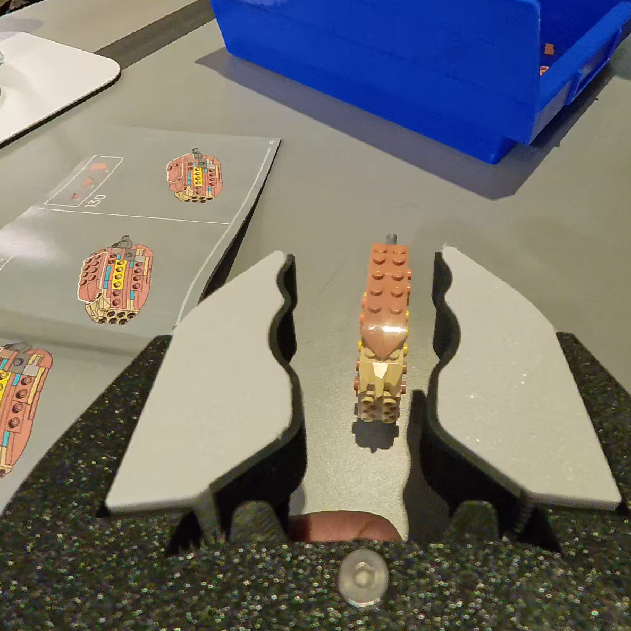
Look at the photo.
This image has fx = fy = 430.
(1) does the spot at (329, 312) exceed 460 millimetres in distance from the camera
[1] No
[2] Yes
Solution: 1
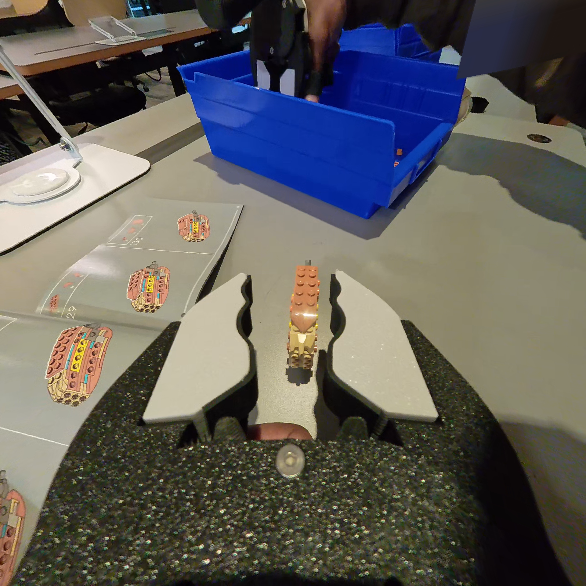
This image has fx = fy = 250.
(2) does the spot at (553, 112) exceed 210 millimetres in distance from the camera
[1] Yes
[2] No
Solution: 1
